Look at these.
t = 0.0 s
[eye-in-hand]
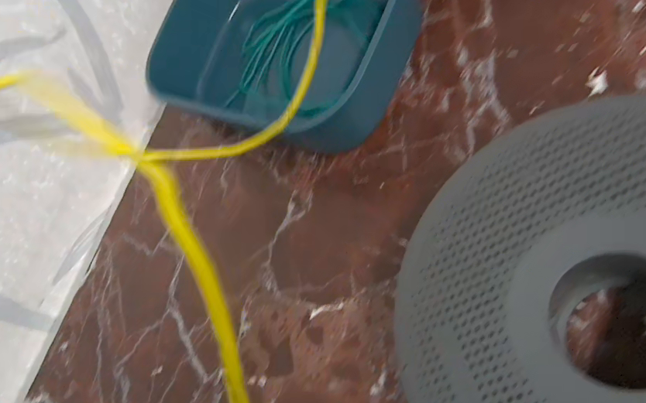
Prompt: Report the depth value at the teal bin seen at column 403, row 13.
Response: 382 mm.

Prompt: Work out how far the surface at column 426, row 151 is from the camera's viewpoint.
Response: 387 mm.

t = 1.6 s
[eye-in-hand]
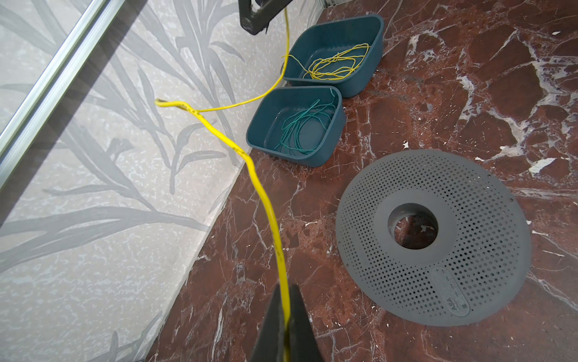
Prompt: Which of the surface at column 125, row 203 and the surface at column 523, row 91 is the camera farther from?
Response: The surface at column 125, row 203.

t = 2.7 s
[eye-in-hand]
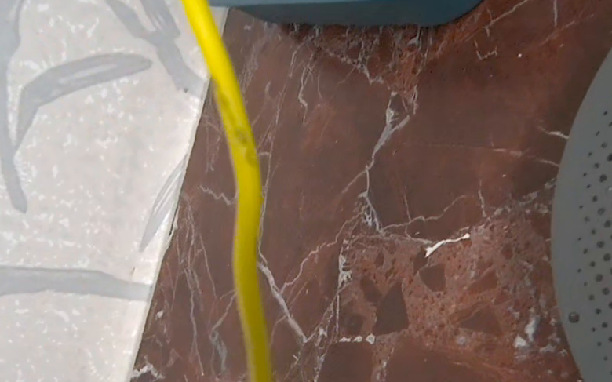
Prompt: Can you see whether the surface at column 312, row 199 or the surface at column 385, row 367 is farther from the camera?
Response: The surface at column 312, row 199.

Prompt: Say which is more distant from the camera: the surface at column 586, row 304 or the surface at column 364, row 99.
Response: The surface at column 364, row 99.

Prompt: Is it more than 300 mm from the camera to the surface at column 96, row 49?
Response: Yes.

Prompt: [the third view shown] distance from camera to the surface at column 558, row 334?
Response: 246 mm.

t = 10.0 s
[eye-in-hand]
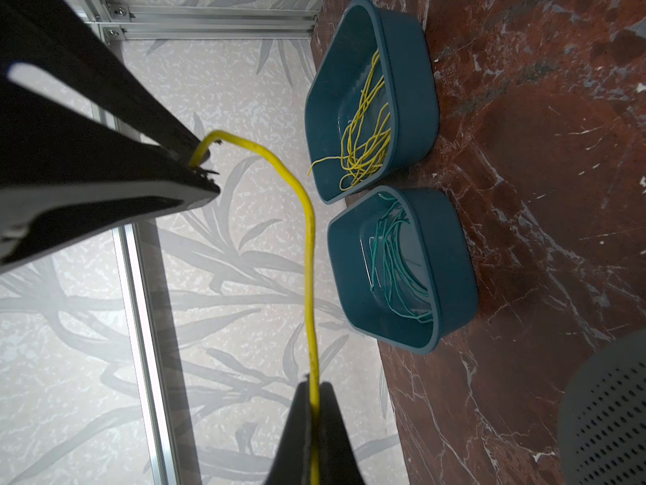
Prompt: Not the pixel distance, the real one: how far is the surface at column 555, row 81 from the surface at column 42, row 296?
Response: 663 mm.

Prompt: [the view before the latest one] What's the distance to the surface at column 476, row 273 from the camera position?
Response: 281 mm.

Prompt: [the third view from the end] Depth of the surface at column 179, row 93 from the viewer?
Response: 481 mm.

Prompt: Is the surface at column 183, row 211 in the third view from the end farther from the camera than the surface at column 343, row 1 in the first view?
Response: Yes.

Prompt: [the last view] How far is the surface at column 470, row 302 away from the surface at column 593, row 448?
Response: 129 mm.

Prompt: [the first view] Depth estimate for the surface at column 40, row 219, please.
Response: 522 mm.

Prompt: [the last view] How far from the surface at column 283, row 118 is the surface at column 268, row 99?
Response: 47 mm.

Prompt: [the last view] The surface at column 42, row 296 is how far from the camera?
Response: 417 mm.

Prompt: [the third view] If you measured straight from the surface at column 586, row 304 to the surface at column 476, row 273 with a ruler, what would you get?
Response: 102 mm.

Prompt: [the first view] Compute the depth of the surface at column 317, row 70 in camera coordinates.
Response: 462 mm.

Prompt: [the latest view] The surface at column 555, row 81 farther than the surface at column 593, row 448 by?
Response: 42 mm.

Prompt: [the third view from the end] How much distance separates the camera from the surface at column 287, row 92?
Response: 519 mm.

